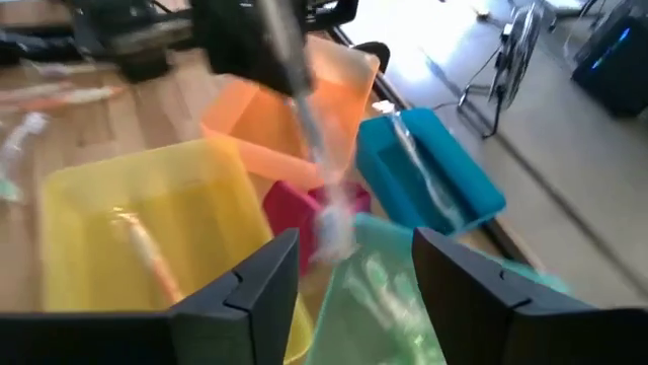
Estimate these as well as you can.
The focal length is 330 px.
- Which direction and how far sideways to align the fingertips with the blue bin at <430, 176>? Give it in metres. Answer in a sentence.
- The lateral move that lines the hand up with the blue bin at <430, 176> is 0.13 metres to the right.
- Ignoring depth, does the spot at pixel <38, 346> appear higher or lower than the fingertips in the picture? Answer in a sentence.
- In the picture, the spot at pixel <38, 346> appears lower than the fingertips.
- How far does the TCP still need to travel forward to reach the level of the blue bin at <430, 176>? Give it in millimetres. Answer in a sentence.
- The gripper's remaining advance to be level with the blue bin at <430, 176> is 343 millimetres.
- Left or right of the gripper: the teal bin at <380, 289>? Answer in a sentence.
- With the gripper as reference, the teal bin at <380, 289> sits to the right.
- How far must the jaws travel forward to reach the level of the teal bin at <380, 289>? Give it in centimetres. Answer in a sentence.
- The fingertips would draw level with the teal bin at <380, 289> after a forward move of 20 centimetres.
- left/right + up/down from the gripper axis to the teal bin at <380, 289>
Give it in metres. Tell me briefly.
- It's 0.04 metres to the right and 0.18 metres down.
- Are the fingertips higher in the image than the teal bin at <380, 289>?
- Yes.
